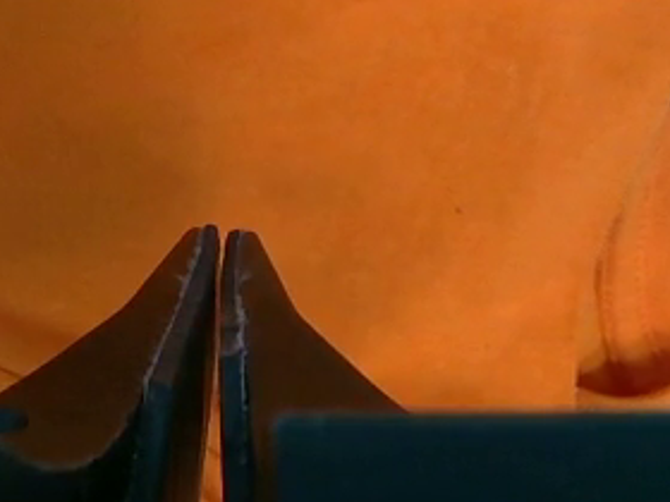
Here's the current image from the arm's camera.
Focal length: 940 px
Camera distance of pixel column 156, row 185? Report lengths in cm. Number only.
15.9
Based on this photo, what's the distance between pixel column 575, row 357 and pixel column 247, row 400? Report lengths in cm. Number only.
12.0
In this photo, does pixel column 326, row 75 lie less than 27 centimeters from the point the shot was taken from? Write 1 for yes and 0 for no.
1
